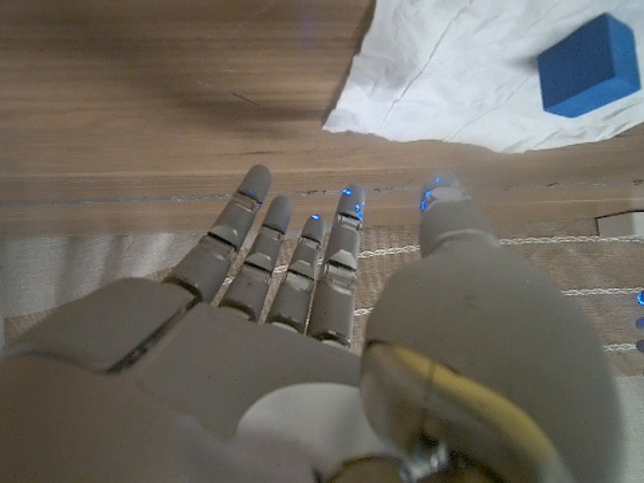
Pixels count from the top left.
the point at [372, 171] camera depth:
11.7 in.
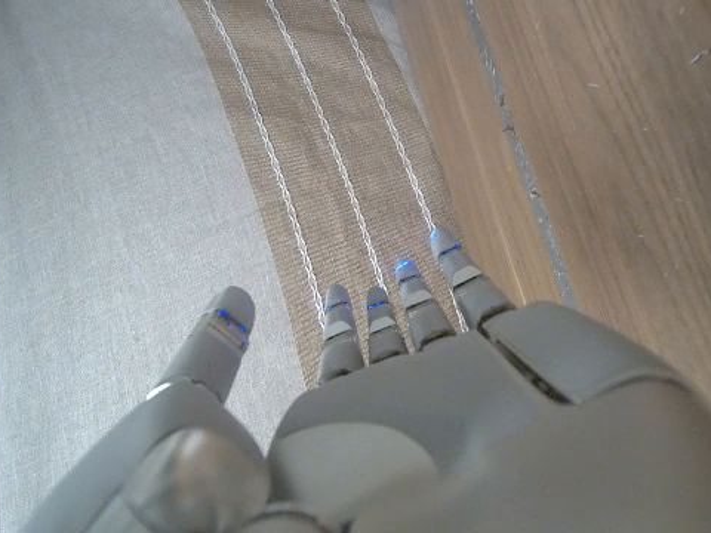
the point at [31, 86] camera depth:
26.8 in.
